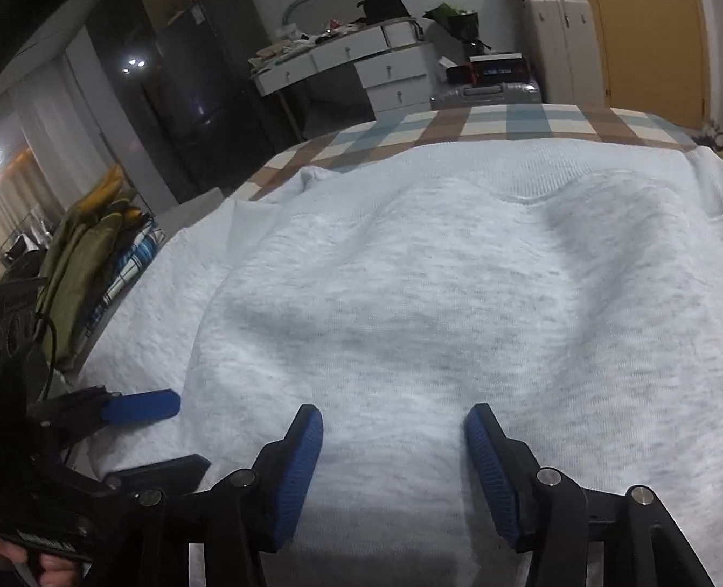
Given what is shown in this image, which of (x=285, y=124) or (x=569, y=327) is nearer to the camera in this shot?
(x=569, y=327)

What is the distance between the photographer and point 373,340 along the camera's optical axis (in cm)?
12.6

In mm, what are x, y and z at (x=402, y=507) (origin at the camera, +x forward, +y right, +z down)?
(85, 11, 64)

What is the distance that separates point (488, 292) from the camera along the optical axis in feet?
0.386

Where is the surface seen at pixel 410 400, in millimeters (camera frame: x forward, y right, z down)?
(114, 17, 38)

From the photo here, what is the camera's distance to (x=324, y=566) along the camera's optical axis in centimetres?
7.8

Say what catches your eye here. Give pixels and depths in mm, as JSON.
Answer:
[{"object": "suitcase", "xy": [488, 95], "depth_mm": 1074}]

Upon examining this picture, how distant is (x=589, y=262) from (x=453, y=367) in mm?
72

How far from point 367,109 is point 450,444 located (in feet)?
6.525

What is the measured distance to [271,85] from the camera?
5.157ft

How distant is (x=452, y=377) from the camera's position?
0.372 ft

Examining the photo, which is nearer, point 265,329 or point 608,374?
point 608,374

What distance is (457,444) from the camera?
9.9 centimetres

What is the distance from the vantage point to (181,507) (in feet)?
0.201

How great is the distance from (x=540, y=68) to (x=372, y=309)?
155.7 centimetres

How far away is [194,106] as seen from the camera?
184.2 cm

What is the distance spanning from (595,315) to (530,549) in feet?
0.279

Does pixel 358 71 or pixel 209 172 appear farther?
pixel 209 172
